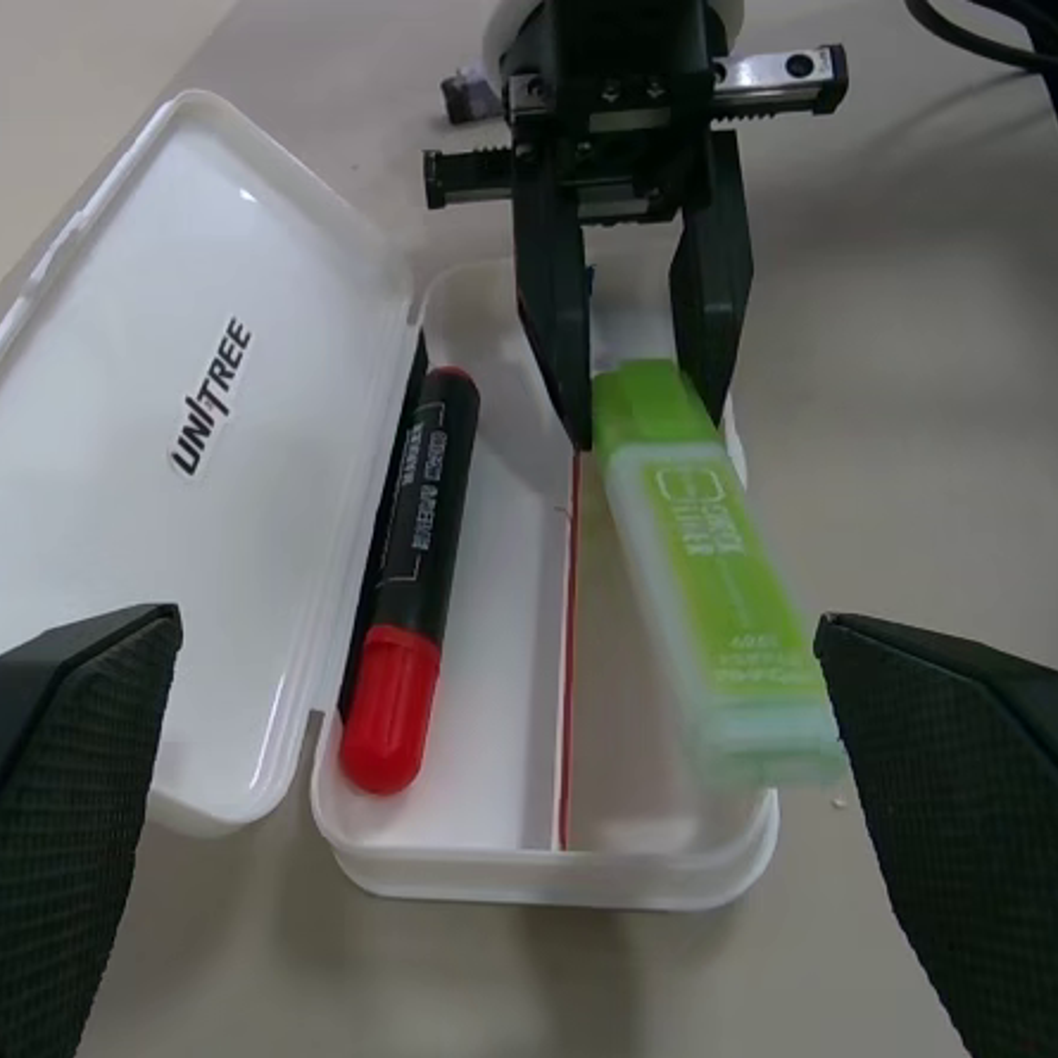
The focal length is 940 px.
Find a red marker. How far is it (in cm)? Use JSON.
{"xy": [412, 583], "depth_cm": 21.8}
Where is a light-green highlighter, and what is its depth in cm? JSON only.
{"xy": [714, 597], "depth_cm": 16.5}
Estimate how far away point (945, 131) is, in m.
0.32
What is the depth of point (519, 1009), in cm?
17.0
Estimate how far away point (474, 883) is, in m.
0.18
